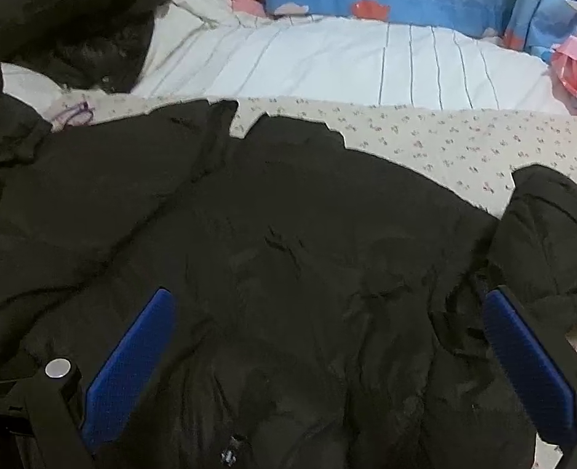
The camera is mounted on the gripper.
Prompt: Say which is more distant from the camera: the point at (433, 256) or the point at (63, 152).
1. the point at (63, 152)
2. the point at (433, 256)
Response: 1

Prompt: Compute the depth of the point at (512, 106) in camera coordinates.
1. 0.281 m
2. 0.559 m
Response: 2

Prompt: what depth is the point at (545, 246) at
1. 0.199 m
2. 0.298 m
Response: 1

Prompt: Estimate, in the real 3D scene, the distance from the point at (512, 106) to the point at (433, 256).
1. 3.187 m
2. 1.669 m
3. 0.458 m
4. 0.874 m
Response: 3

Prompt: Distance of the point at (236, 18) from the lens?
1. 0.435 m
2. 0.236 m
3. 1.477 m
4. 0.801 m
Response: 4

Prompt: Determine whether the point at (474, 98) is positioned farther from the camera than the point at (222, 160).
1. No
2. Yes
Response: 2

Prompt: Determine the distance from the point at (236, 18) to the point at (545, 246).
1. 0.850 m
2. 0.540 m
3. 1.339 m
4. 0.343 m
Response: 1

